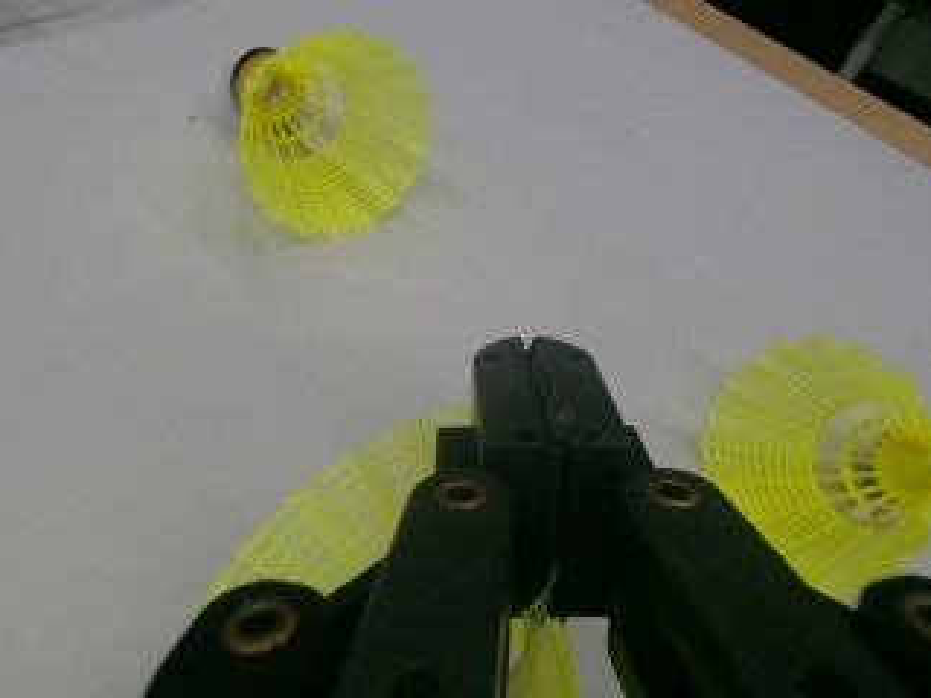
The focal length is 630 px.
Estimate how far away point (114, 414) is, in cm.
16.5
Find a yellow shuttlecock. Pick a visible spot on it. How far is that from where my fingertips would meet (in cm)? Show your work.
Where the fingertips would meet: pixel (522, 397), depth ≈ 11.2 cm
Yellow shuttlecock: pixel (330, 97), depth ≈ 22.5 cm
Forward = object depth - fingertip depth = 22.5 - 11.2 = 11.3 cm
Right of the fingertips ≈ -5.9 cm
Down from the fingertips ≈ -9.9 cm
Distance = sqrt(forward^2 + right^2 + down^2) = sqrt(11.3^2 + (-5.9)^2 + (-9.9)^2) = 16.1 cm
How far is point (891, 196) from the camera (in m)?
0.305
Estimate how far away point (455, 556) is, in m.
0.063
